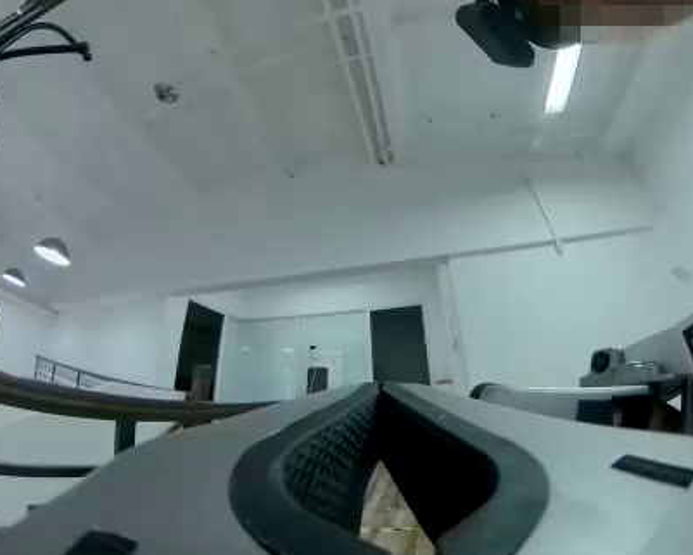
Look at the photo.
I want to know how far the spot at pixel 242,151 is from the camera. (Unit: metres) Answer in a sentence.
The estimated depth of the spot at pixel 242,151 from the camera is 3.256 m.

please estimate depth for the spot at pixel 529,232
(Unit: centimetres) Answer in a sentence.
The spot at pixel 529,232 has a depth from the camera of 238.1 cm.

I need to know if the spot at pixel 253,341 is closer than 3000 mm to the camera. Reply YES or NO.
NO.

